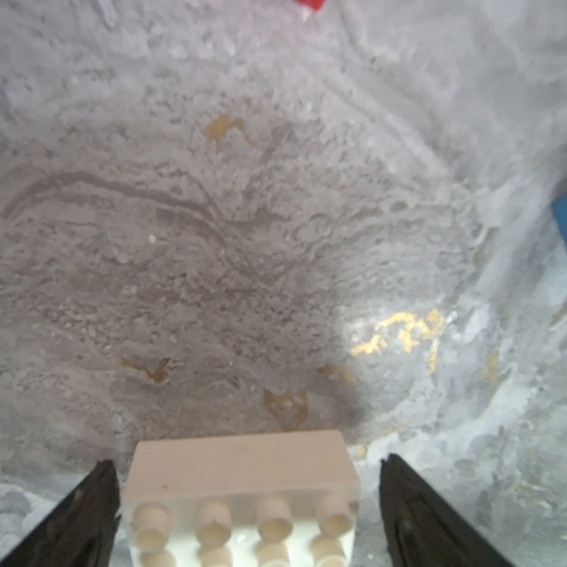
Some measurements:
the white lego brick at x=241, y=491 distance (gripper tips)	0.017 m
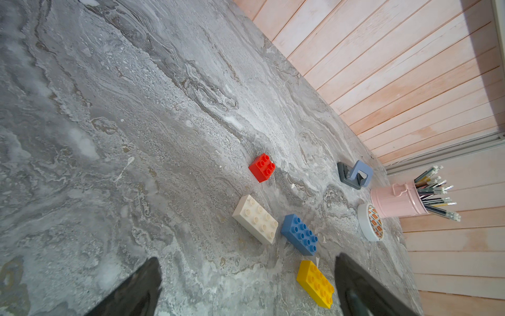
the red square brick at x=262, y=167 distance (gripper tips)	0.192 m
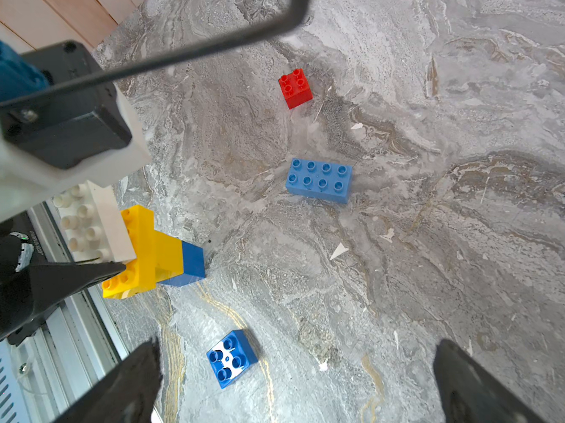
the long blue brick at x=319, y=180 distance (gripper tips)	0.206 m
